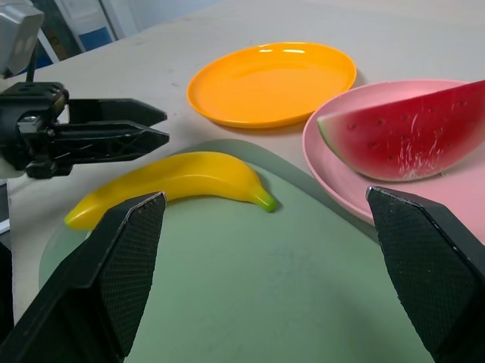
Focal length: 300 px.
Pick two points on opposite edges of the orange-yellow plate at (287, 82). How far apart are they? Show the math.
Real size ≈ 20.0 cm
Edges: (188, 97), (355, 73)
Size in pixels = √((355 - 188)² + (97 - 73)²) = 169 px
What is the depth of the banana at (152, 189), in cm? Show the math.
Real size ≈ 14.1 cm
Edges: (85, 196), (258, 179)
Size in pixels = √((258 - 85)² + (196 - 179)²) = 174 px
Distance = focal length × real size / size in pixels = 300 × 14.1 / 174 = 24.3 cm
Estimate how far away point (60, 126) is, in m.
0.193
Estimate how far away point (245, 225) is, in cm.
23.2
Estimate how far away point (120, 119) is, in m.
0.258
